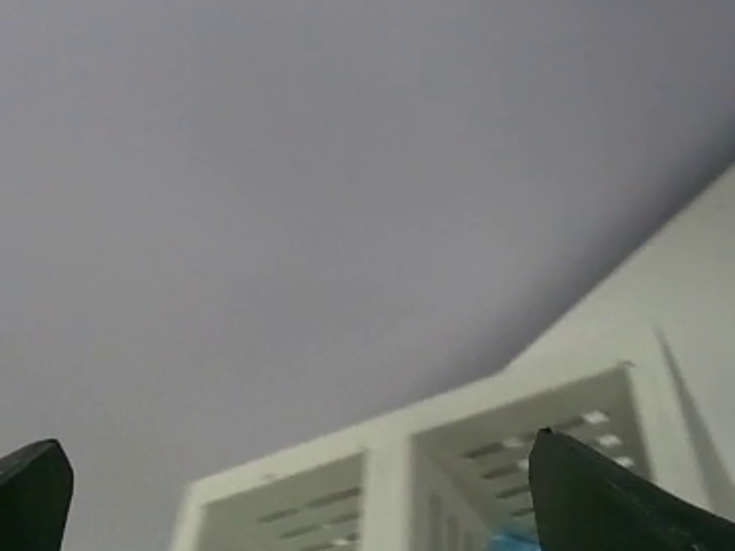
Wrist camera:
(1) From this vantage point, how far off is the surface at [680, 68], in inches?
Solution: 18.6
(2) Distance of the surface at [493, 78] from the lens, in inches?
Solution: 16.8
(3) The surface at [197, 527] — depth, in inches?
Solution: 11.5
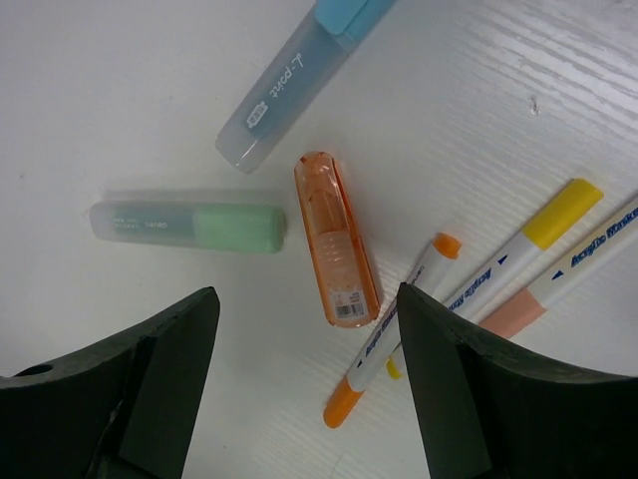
(4) From this vantage point, how far off is the surface at [132, 461], in inches?
Solution: 3.2
(5) Distance of the surface at [595, 355] from the lens, in inches?
Solution: 6.7
(6) The surface at [225, 228] — depth, in inches?
Solution: 7.6
